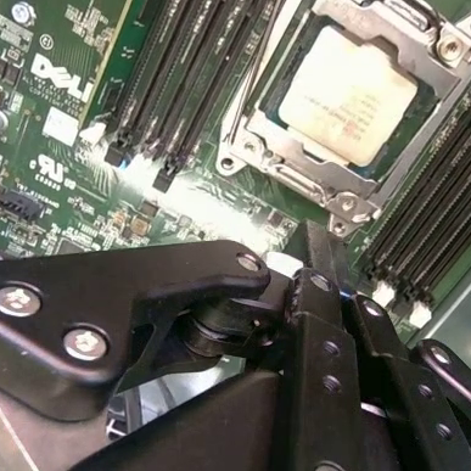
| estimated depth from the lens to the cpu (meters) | 0.18 |
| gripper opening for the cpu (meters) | 0.04 |
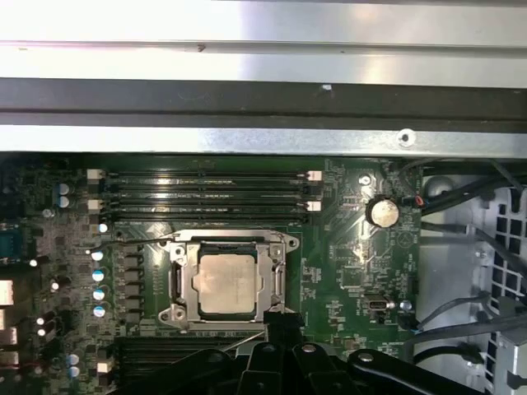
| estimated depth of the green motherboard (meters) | 0.25 |
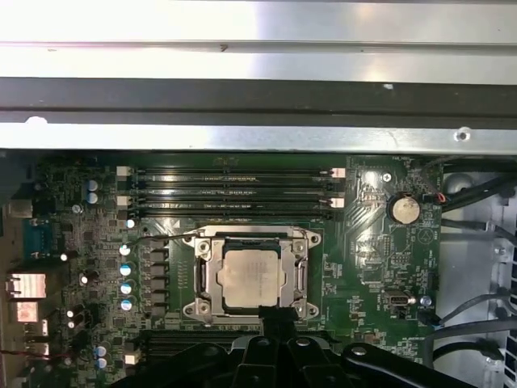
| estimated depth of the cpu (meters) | 0.24 |
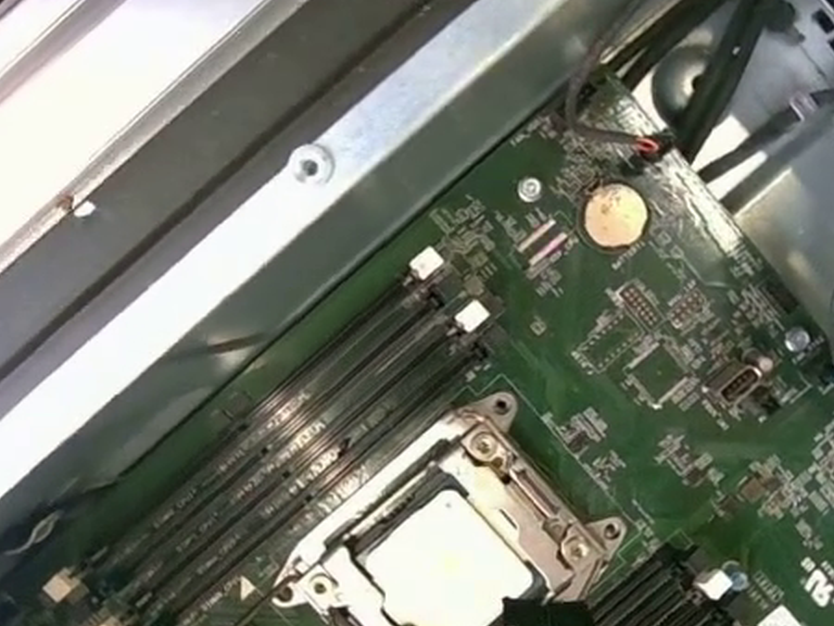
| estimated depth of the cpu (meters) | 0.24 |
